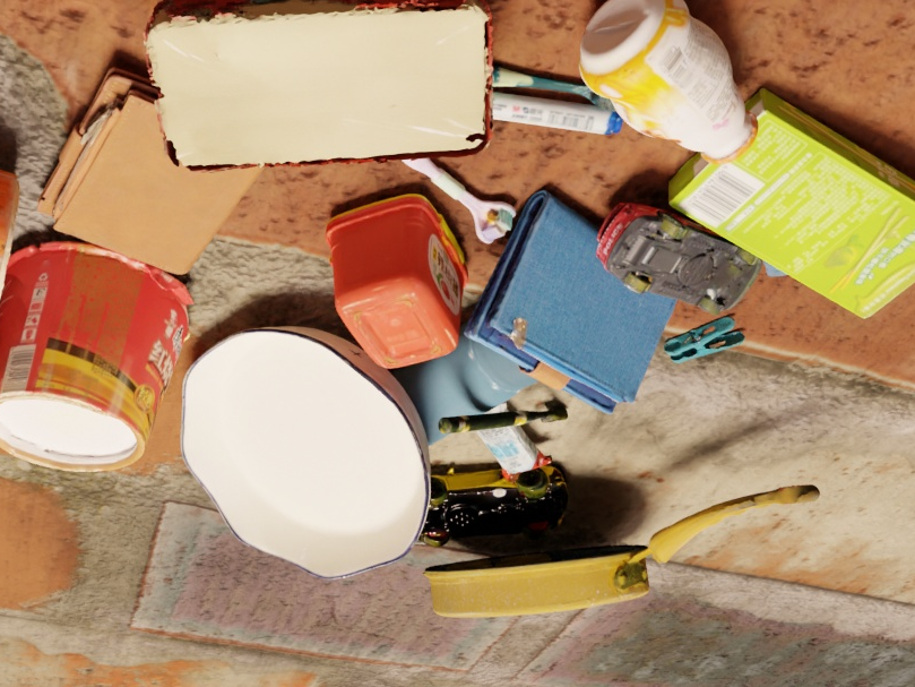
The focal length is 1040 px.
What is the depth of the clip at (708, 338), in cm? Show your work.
Edge pixels: (663, 351), (735, 322)
True span ≈ 5.6 cm
Span in pixels = √((735 − 663)² + (351 − 322)²) = 78 px
Depth = focal length × true span / span in pixels = 1040 × 5.6 / 78 = 74.7 cm
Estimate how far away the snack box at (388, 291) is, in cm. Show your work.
Edge pixels: (397, 195), (397, 368)
True span ≈ 11.0 cm
Span in pixels = 368 − 195 = 173 px
Depth = focal length × true span / span in pixels = 1040 × 11.0 / 173 = 66.1 cm
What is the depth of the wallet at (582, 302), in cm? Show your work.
Edge pixels: (498, 261), (656, 347)
True span ≈ 11.7 cm
Span in pixels = √((656 − 498)² + (347 − 261)²) = 180 px
Depth = focal length × true span / span in pixels = 1040 × 11.7 / 180 = 67.6 cm
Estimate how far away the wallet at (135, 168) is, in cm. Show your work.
Edge pixels: (71, 129), (217, 233)
True span ≈ 10.8 cm
Span in pixels = √((217 − 71)² + (233 − 129)²) = 179 px
Depth = focal length × true span / span in pixels = 1040 × 10.8 / 179 = 62.7 cm
